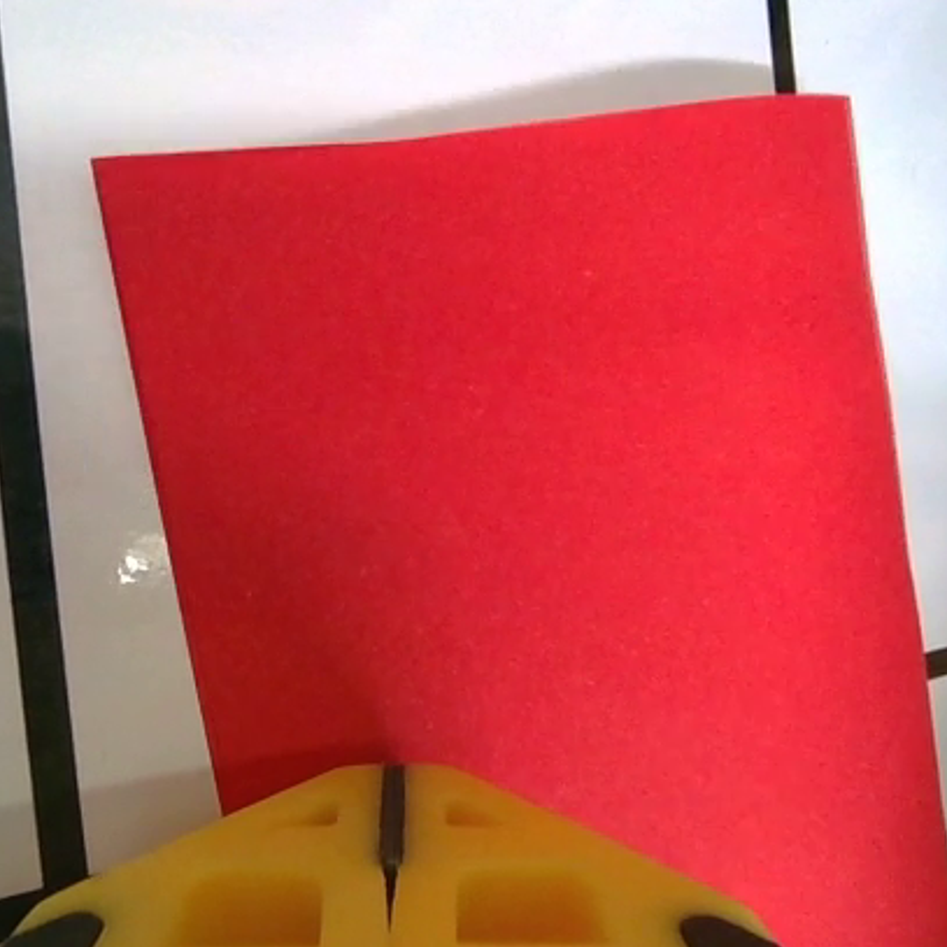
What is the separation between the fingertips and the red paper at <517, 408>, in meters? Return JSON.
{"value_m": 0.045}
